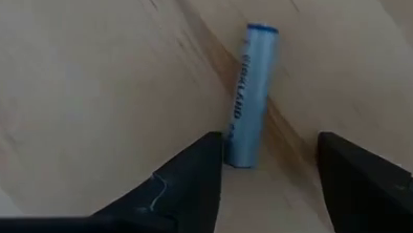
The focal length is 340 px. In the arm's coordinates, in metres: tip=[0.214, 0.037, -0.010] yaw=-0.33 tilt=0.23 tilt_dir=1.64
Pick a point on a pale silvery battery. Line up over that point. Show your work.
Pale silvery battery: at (249, 95)
Spot straight below the gripper: (270, 143)
Gap right in the image ≈ -0.006 m
Gap up in the image ≈ 0.017 m
Image right, in the arm's axes = (cos(yaw), sin(yaw)) = (cos(-0.33), sin(-0.33)) = (0.946, -0.324)
Image up, in the arm's axes = (-sin(yaw), cos(yaw)) = (0.324, 0.946)
Move = gap right * image right + gap up * image up = -0.006 * (0.946, -0.324) + 0.017 * (0.324, 0.946) = (0.000, 0.018) m
Goal = tip + move = (0.214, 0.037) + (0.000, 0.018) = (0.214, 0.055) m
Length of the move = sqrt(0.000^2 + 0.018^2) = 0.018 m
Lined up to begin with (within 0.02 m)? 0.018 < 0.02, so yes
